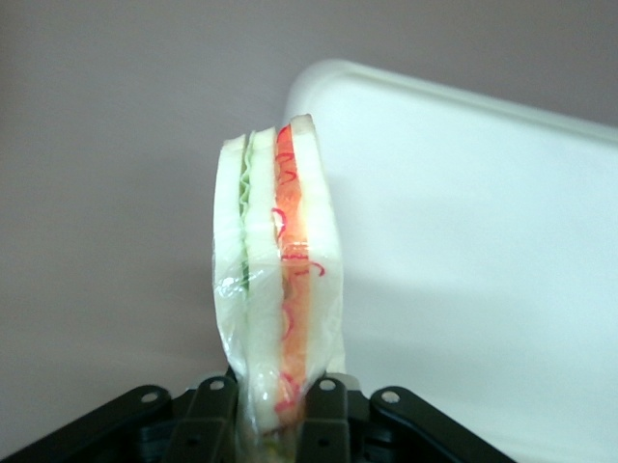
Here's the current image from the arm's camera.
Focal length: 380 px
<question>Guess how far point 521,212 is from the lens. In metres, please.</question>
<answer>0.285 metres</answer>
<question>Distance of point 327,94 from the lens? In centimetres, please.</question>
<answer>27.1 centimetres</answer>
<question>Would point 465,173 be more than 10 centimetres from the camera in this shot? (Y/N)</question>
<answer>Y</answer>
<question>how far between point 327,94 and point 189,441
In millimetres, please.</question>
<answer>242 millimetres</answer>
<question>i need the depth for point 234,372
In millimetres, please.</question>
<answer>126 millimetres</answer>
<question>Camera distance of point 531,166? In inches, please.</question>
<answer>11.1 inches</answer>
